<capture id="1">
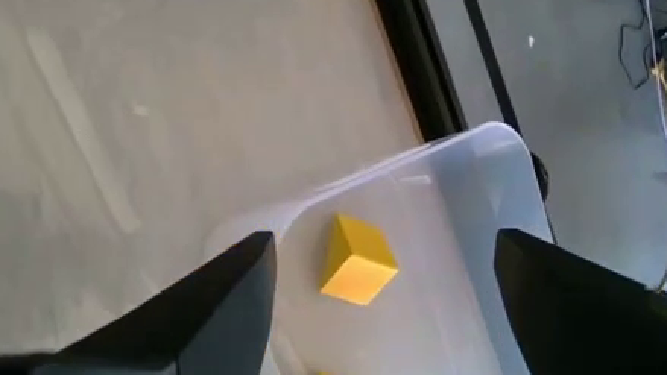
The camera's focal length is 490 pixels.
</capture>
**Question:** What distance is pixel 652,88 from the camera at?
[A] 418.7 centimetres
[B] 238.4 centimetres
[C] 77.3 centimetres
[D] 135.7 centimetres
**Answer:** B

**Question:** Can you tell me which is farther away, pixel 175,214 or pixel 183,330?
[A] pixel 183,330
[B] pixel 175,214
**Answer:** B

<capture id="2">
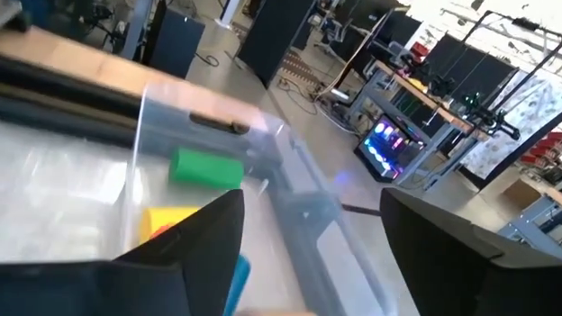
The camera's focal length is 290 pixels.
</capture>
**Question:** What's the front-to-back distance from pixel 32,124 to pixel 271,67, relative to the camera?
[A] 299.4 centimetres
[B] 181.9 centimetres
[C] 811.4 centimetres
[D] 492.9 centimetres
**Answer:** A

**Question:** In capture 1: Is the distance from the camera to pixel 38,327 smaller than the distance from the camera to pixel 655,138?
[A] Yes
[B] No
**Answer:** A

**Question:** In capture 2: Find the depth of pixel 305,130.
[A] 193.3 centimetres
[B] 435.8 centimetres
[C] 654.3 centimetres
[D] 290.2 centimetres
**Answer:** D

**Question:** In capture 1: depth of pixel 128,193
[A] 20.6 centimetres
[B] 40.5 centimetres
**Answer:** A

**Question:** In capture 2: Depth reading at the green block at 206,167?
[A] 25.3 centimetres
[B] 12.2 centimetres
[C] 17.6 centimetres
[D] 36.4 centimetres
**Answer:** A

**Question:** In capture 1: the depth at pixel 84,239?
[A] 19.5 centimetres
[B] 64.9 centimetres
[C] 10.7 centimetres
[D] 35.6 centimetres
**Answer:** A

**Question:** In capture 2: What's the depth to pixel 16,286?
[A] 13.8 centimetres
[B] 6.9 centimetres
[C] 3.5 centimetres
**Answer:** C

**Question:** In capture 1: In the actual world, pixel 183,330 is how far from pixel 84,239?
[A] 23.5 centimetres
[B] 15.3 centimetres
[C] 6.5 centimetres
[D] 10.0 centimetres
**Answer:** B

